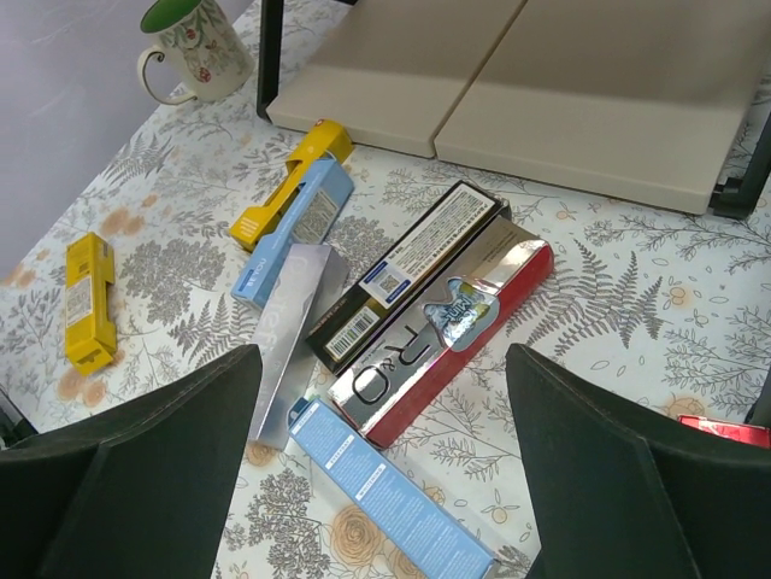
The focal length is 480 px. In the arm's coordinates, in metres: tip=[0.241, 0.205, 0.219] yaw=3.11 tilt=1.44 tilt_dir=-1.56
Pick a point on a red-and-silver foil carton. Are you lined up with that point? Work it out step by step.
Red-and-silver foil carton: pixel (440, 332)
Where the gripper would land, going straight down: (489, 479)
Gap right in the picture ~ -0.017 m
Gap up in the picture ~ 0.092 m
Picture right, in the arm's axes = (cos(yaw), sin(yaw)) = (cos(3.11), sin(3.11)) = (-1.000, 0.032)
Picture up, in the arm's axes = (-sin(yaw), cos(yaw)) = (-0.032, -1.000)
Move = gap right * picture right + gap up * picture up = -0.017 * (-1.000, 0.032) + 0.092 * (-0.032, -1.000) = (0.014, -0.093) m
New position = tip + move = (0.241, 0.205) + (0.014, -0.093) = (0.255, 0.112) m
Distance to move = sqrt(0.014**2 + (-0.093)**2) = 0.094 m
Lined up (within 0.02 m)? 0.094 >= 0.02, so no
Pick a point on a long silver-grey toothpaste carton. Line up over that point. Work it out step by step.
Long silver-grey toothpaste carton: pixel (311, 276)
Where the gripper would land, going straight down: (489, 479)
Gap right in the picture ~ -0.122 m
Gap up in the picture ~ 0.161 m
Picture right, in the arm's axes = (cos(yaw), sin(yaw)) = (cos(3.11), sin(3.11)) = (-1.000, 0.032)
Picture up, in the arm's axes = (-sin(yaw), cos(yaw)) = (-0.032, -1.000)
Move = gap right * picture right + gap up * picture up = -0.122 * (-1.000, 0.032) + 0.161 * (-0.032, -1.000) = (0.117, -0.165) m
New position = tip + move = (0.241, 0.205) + (0.117, -0.165) = (0.358, 0.040) m
Distance to move = sqrt(0.117**2 + (-0.165)**2) = 0.202 m
Already lined up (within 0.02 m)? 0.202 >= 0.02, so no
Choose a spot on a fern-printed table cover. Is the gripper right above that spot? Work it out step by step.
Fern-printed table cover: pixel (652, 308)
Where the gripper would land, going straight down: (489, 479)
Gap right in the picture ~ 0.127 m
Gap up in the picture ~ 0.104 m
Picture right, in the arm's axes = (cos(yaw), sin(yaw)) = (cos(3.11), sin(3.11)) = (-1.000, 0.032)
Picture up, in the arm's axes = (-sin(yaw), cos(yaw)) = (-0.032, -1.000)
Move = gap right * picture right + gap up * picture up = 0.127 * (-1.000, 0.032) + 0.104 * (-0.032, -1.000) = (-0.130, -0.100) m
New position = tip + move = (0.241, 0.205) + (-0.130, -0.100) = (0.111, 0.105) m
Distance to move = sqrt((-0.130)**2 + (-0.100)**2) = 0.164 m
Lined up (within 0.02 m)? 0.164 >= 0.02, so no
